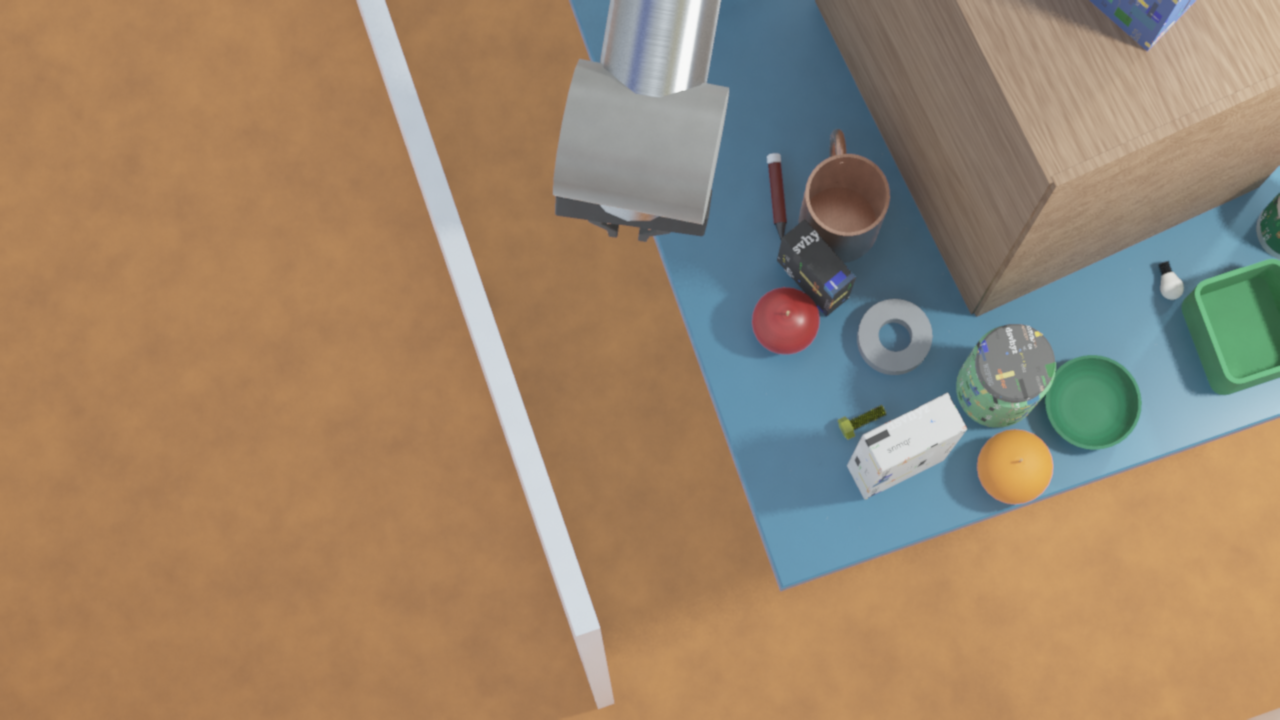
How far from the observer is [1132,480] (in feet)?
10.14

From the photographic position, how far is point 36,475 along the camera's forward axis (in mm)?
3095

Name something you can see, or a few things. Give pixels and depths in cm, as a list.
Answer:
- jar [1005,375]: 230.8 cm
- bowl [1093,402]: 243.7 cm

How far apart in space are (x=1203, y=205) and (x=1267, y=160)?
103 mm

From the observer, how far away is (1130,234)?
7.855 feet

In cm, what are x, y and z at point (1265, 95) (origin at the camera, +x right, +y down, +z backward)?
(48.5, -20.5, -201.2)

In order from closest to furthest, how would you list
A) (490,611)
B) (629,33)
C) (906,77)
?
(629,33) < (906,77) < (490,611)

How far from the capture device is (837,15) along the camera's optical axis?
2446 millimetres

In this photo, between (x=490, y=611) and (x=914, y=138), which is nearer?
(x=914, y=138)

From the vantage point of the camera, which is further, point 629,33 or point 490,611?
point 490,611

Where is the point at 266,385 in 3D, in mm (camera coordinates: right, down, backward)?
(-449, 31, -3115)

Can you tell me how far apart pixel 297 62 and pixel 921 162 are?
1077mm

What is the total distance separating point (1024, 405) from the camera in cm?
232.3

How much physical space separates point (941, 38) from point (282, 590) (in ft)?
4.22

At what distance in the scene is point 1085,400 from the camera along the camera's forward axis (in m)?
2.44

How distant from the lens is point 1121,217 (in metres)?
2.27

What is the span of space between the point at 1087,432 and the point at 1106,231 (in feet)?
0.72

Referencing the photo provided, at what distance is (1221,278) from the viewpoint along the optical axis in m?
2.40
